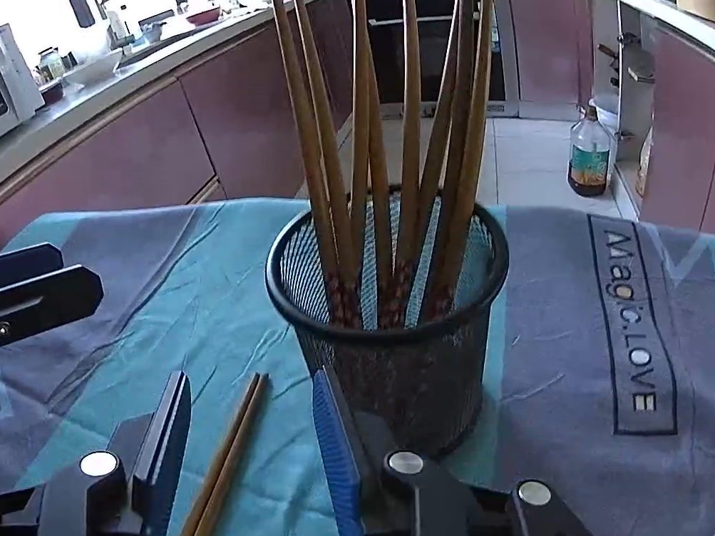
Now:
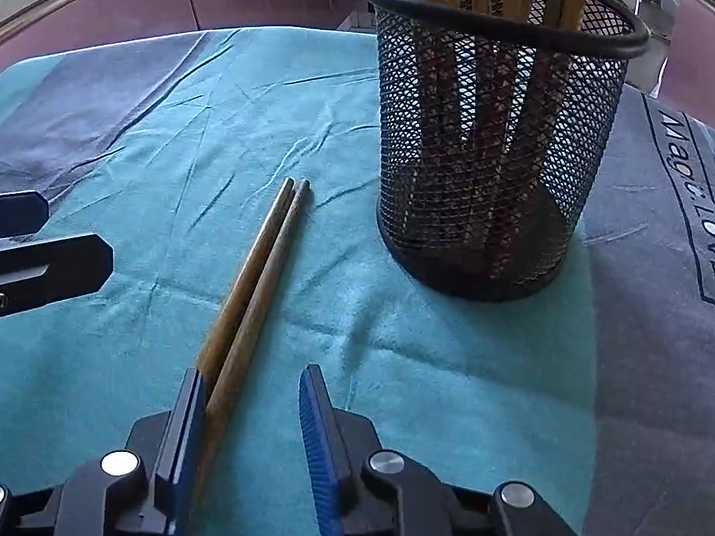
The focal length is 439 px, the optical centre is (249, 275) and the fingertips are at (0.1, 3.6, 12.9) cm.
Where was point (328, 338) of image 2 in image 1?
[275, 504]
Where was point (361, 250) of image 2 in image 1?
[305, 434]
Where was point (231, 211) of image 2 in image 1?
[213, 400]
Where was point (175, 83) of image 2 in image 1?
[172, 265]
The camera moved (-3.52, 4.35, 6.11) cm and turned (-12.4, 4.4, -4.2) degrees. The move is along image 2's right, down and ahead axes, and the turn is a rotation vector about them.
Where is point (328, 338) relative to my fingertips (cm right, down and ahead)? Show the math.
Same point in image 1: (275, 504)
Lens distortion: noticeable, but triangulation still works here
With the camera's turn undone = (275, 504) rotated by (12.4, -4.4, 4.2) degrees = (228, 394)
Parallax in x = 228 − 328 = -100 px
Pixels from centre = 228 − 249 = -21 px
Depth = (focal length × move right − pixels from centre × move ahead) / parallax = (439 × (-3.52) − (-21) × 6.11) / (-100) = (-1545.28 − (-128.31)) / (-100) = -1416.97 / (-100) = 14.2 cm
Right of the camera = (x − centre x) × depth / focal length = (328 − 249) × 14.2 / 439 = 2.6 cm
Down from the camera = (y − centre y) × depth / focal length = (338 − 275) × 14.2 / 439 = 2.0 cm
Offset = (right, down, depth) − fingertips = (2.6, 2.0, 14.2) − (0.1, 3.6, 12.9) = (2.5, -1.6, 1.3) cm
Between the fingers? no
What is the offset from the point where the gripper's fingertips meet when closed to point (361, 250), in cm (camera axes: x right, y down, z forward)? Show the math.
Same point in image 1: (305, 434)
Lens distortion: small
With the camera's turn undone = (305, 434) rotated by (12.4, -4.4, 4.2) degrees = (261, 335)
Parallax in x = 261 − 361 = -100 px
Pixels from centre = 261 − 249 = 12 px
Depth = (focal length × move right − pixels from centre × move ahead) / parallax = (439 × (-3.52) − 12 × 6.11) / (-100) = (-1545.28 − 73.32) / (-100) = -1618.6 / (-100) = 16.2 cm
Right of the camera = (x − centre x) × depth / focal length = (361 − 249) × 16.2 / 439 = 4.1 cm
Down from the camera = (y − centre y) × depth / focal length = (250 − 275) × 16.2 / 439 = -0.9 cm
Offset = (right, down, depth) − fingertips = (4.1, -0.9, 16.2) − (0.1, 3.6, 12.9) = (4.0, -4.5, 3.3) cm
Between the fingers? no
